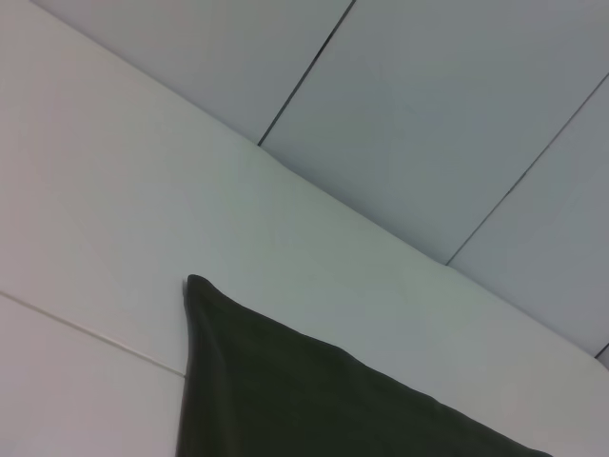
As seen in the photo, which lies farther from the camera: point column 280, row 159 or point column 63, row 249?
point column 280, row 159
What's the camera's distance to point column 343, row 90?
86.3 centimeters
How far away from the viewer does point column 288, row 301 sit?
48.6 centimeters
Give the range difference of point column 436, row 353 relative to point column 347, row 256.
-9.1 centimeters
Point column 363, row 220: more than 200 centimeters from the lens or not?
no
